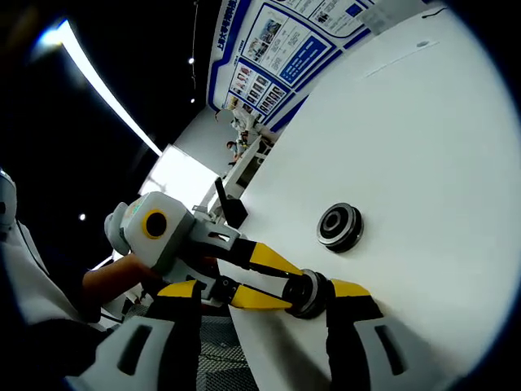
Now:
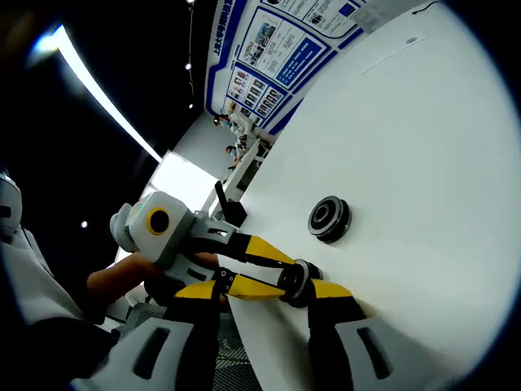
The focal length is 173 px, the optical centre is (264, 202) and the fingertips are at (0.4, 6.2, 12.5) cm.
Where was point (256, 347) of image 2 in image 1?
[257, 357]
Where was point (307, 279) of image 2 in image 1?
[317, 291]
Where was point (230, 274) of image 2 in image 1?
[233, 283]
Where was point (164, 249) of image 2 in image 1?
[161, 254]
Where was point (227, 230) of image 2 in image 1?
[229, 235]
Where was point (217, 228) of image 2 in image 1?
[219, 232]
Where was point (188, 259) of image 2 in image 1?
[187, 265]
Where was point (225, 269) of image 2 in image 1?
[227, 278]
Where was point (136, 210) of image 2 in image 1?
[131, 211]
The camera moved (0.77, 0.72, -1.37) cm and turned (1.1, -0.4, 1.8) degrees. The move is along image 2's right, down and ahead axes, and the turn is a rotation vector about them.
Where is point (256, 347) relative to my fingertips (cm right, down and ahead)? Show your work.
Same point in image 1: (257, 357)
Lens distortion: too large to triangulate
Depth ≈ 13.5 cm
Right of the camera ≈ -0.8 cm
Down from the camera ≈ 15.4 cm
From the fingertips = (right, down, depth) − fingertips = (-0.8, 15.4, 13.5) − (0.4, 6.2, 12.5) = (-1.2, 9.2, 1.0) cm
Would closing now pinch that exact spot? no
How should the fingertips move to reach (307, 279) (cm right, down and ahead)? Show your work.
Same point in image 1: (317, 291)
Lens distortion: too large to triangulate
Depth ≈ 12.3 cm
Right of the camera ≈ 3.4 cm
Down from the camera ≈ 6.1 cm
From the fingertips = (right, down, depth) − fingertips = (3.4, 6.1, 12.3) − (0.4, 6.2, 12.5) = (3.0, -0.1, -0.2) cm
Would closing now pinch that exact spot? maybe
